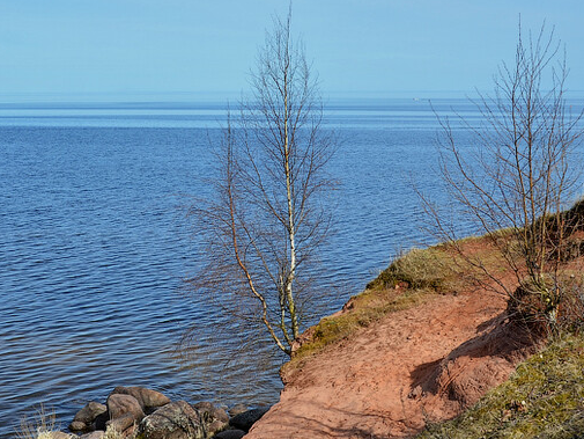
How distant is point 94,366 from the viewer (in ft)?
66.5

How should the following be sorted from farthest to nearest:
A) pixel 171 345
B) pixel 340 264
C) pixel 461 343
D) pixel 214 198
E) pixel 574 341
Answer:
pixel 214 198 → pixel 340 264 → pixel 171 345 → pixel 461 343 → pixel 574 341

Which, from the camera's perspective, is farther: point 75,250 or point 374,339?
point 75,250

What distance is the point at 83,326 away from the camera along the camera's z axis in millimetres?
23197

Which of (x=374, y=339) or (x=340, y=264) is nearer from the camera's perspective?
(x=374, y=339)

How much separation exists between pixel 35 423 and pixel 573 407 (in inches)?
484

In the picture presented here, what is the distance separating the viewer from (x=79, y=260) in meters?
31.6

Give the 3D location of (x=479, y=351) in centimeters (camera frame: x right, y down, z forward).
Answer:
(333, 236, 1302)

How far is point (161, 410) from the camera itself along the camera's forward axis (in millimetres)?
16659

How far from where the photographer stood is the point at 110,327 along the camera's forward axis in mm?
23156

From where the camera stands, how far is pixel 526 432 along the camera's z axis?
9.88 metres

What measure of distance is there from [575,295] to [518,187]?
2.08 meters

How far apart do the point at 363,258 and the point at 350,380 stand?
15894mm

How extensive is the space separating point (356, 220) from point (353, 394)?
2504 centimetres

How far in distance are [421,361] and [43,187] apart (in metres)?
47.4

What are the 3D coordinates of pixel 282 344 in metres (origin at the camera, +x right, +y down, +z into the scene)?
(-0.27, 3.50, 20.08)

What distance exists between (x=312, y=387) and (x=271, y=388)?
461 cm

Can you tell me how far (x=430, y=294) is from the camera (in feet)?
63.8

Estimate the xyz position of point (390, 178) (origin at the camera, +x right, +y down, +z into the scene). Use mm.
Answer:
(7719, -3187, 57153)

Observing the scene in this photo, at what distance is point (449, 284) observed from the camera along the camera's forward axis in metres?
19.7

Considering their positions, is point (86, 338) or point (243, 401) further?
point (86, 338)

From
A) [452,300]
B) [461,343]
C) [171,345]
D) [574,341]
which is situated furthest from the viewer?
[171,345]

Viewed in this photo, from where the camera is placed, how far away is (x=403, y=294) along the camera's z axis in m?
19.8
